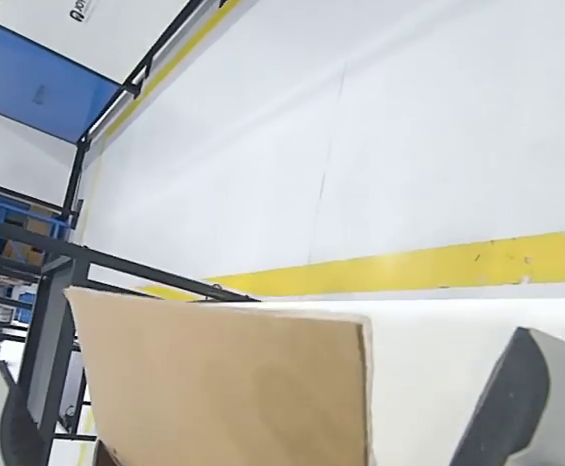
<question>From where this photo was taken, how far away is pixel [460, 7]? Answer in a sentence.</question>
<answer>The depth is 1.32 meters.</answer>
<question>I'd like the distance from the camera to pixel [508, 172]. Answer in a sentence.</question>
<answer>I'd estimate 1.04 meters.</answer>
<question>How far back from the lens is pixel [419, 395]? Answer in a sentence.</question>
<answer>Its depth is about 0.32 meters.</answer>
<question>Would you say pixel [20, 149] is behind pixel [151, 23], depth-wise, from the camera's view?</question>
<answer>yes</answer>
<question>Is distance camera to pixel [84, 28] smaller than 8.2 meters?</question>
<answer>yes</answer>
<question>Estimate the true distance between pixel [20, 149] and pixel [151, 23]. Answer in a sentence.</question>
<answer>I get 1.78 meters.</answer>
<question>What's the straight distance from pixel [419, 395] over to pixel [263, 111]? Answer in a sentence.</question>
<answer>My estimate is 1.80 meters.</answer>
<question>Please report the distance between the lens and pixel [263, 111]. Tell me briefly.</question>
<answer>Estimated at 2.02 meters.</answer>
